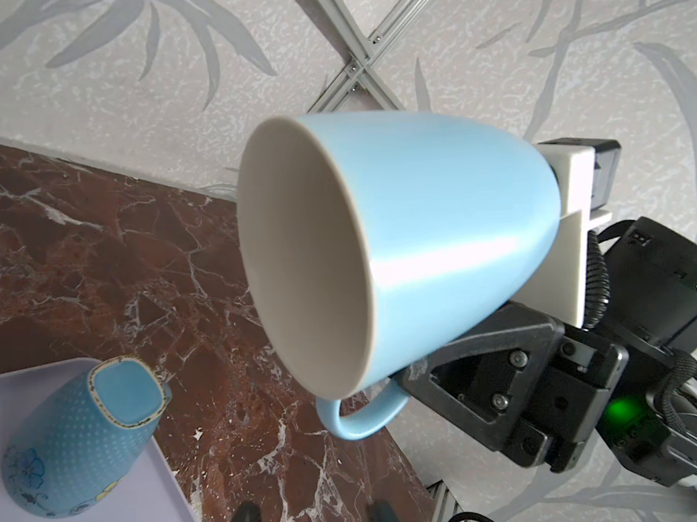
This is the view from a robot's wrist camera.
From this vantage point, how far off is the handle? (in centimetres) Tell me briefly.
Estimated at 15.7cm.
how wide the dotted blue mug is? (in centimetres) Tell me briefly.
Close to 7.1cm.
